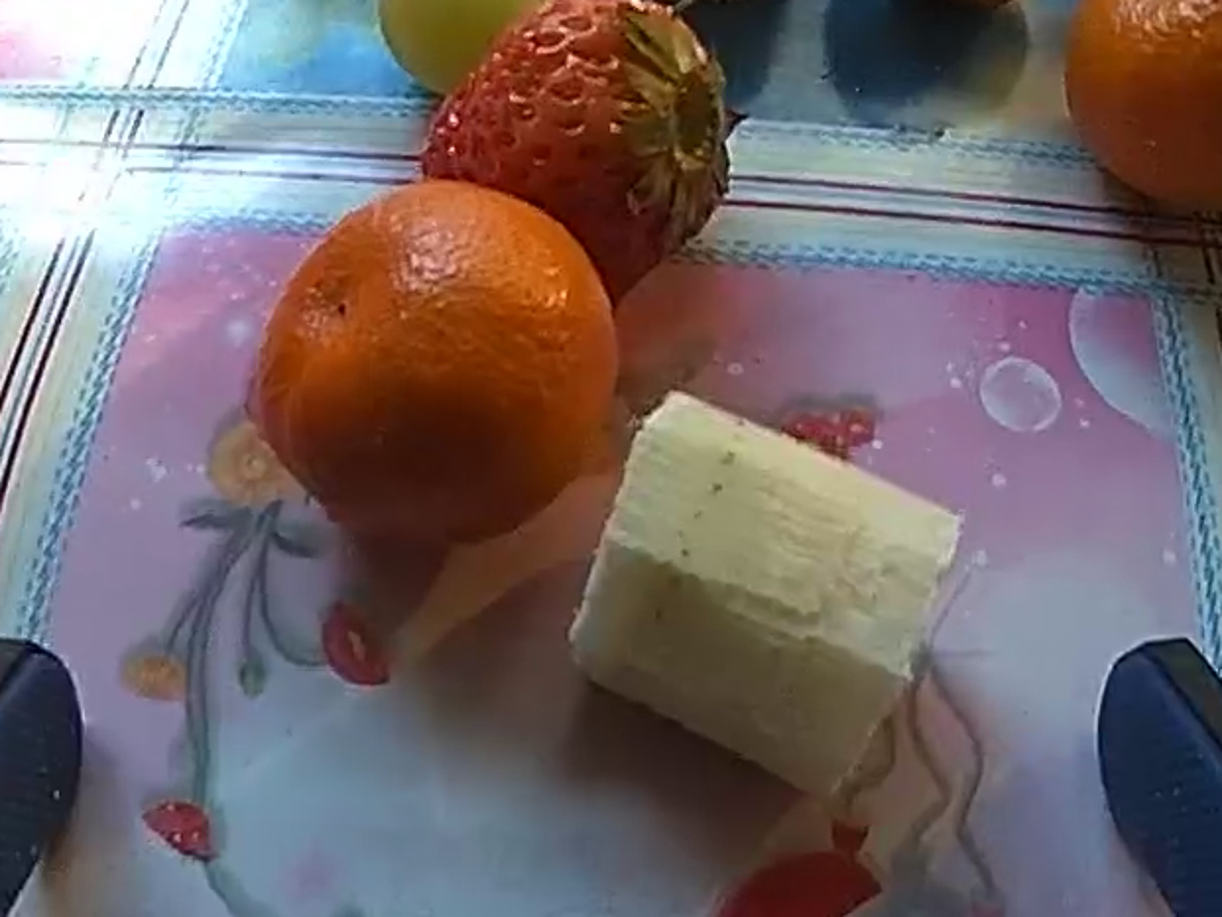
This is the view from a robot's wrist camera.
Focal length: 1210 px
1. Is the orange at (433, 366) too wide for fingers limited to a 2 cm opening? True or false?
true
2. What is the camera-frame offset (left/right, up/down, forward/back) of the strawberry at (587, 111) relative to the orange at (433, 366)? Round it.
right 1 cm / up 2 cm / forward 1 cm
